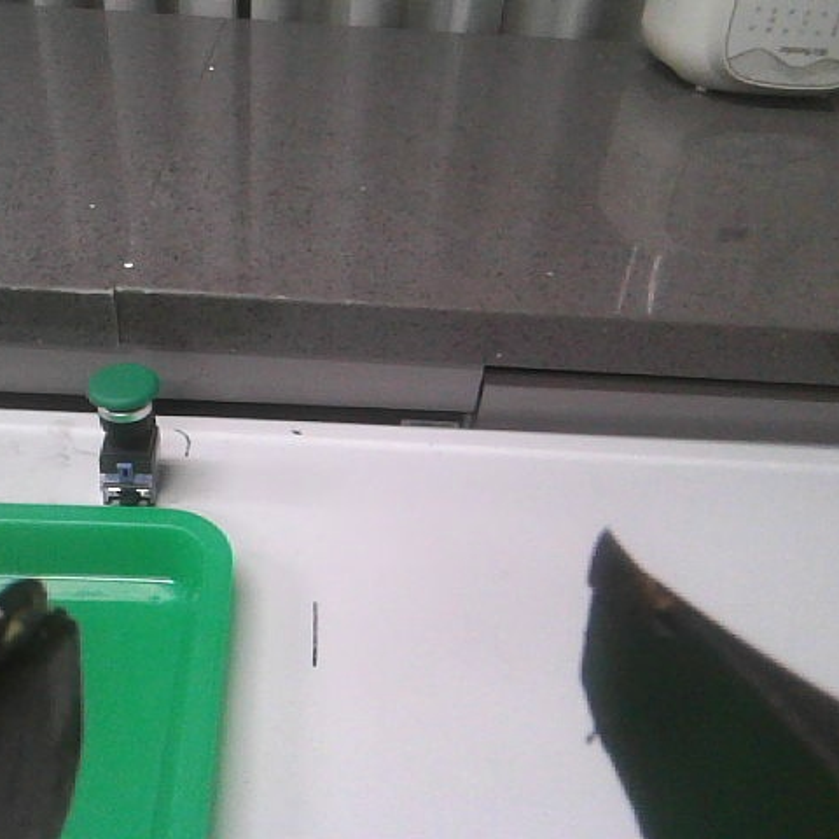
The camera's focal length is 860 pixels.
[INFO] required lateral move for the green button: left
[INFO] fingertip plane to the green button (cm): 32.8
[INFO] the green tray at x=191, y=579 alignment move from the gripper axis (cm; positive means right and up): (-6.4, -16.7)
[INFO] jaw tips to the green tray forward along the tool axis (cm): 27.7
